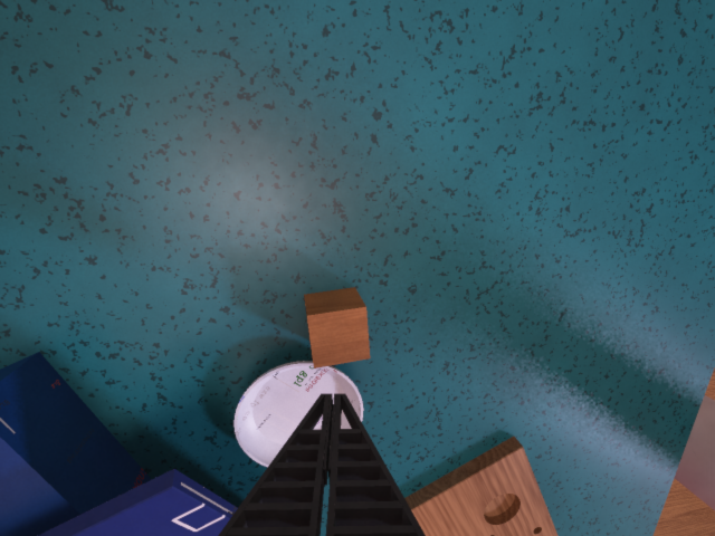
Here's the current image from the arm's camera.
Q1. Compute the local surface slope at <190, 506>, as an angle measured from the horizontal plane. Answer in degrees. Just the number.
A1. 18

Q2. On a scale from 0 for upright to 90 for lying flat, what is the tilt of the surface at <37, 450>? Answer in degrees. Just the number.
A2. 0

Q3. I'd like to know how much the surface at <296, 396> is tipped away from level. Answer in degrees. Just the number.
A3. 0

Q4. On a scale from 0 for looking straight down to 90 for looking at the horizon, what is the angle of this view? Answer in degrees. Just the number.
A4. 20

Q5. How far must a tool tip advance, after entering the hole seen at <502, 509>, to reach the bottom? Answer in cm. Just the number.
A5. 0.6

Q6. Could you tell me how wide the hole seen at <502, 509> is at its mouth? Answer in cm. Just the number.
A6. 2.8

